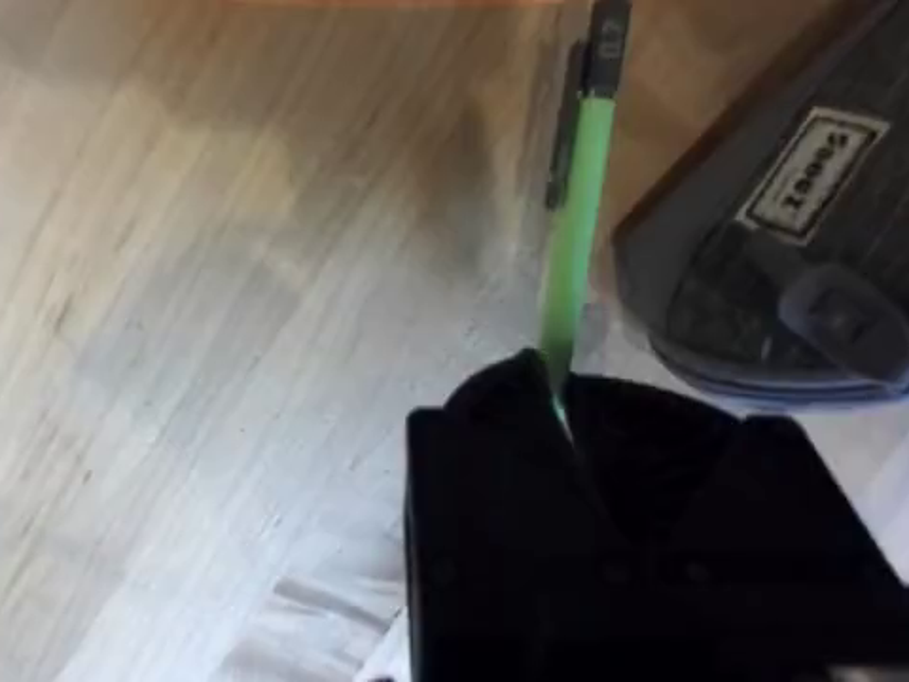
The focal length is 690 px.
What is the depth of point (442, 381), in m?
0.224
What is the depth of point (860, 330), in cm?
15.2
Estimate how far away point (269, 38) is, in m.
0.187
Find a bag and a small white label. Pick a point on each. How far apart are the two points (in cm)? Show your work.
Bag: pixel (811, 258), depth ≈ 16.9 cm
Small white label: pixel (837, 135), depth ≈ 17.8 cm
Offset in the image plane ≈ 3.6 cm
Depth offset = 17.8 - 16.9 = 0.9 cm
Total distance = sqrt(offset in the image plane^2 + depth offset^2) = sqrt(3.6^2 + 0.9^2) = 3.7 cm
